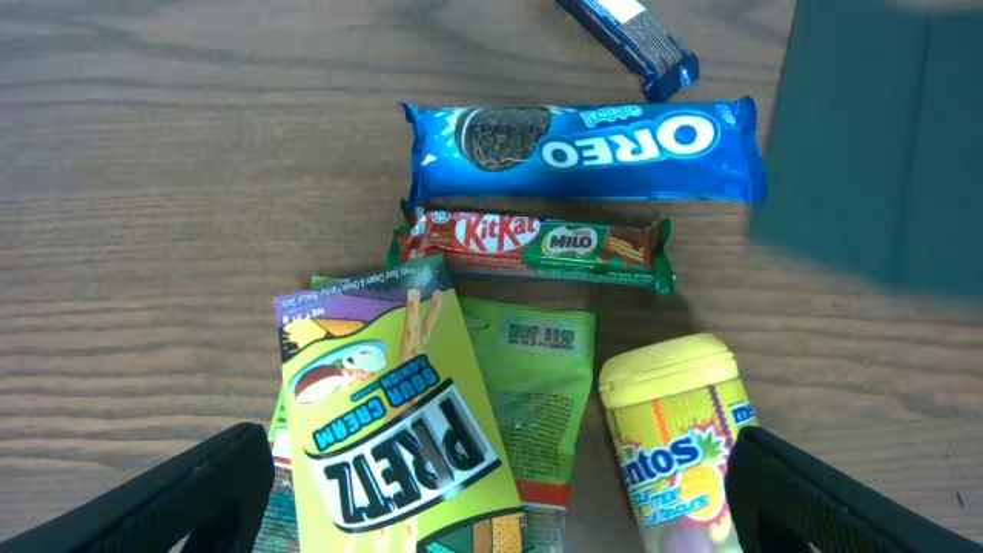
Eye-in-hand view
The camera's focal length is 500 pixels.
the green packet located at (x=533, y=343) forward offset from the jaw tips along the approach axis (millimeters): 133
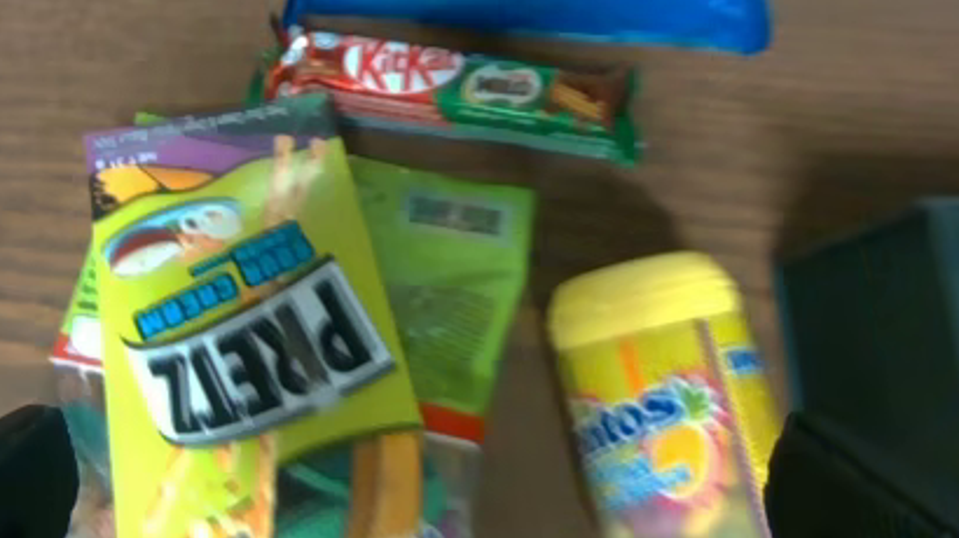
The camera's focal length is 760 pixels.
the KitKat bar located at (x=405, y=87) forward offset from the jaw tips along the approach axis (millimeters): 178
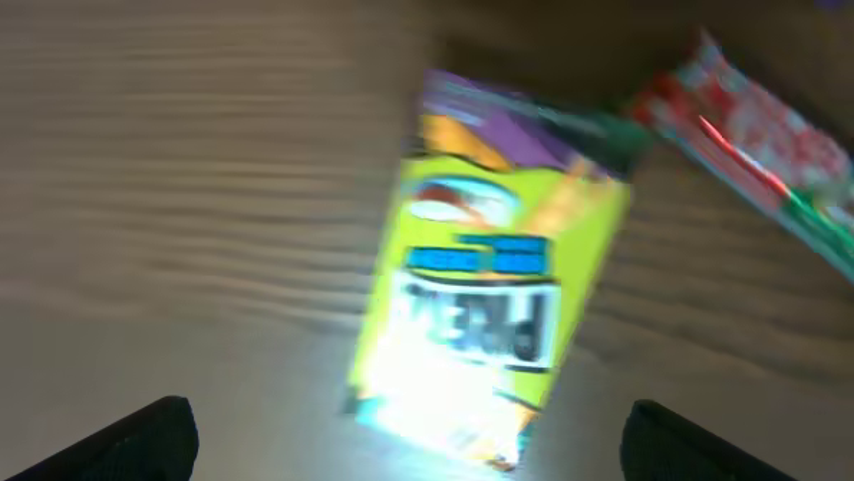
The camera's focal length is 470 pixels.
the foil packet located at (x=781, y=160) forward offset from the jaw tips along the approach axis (millimeters): 89
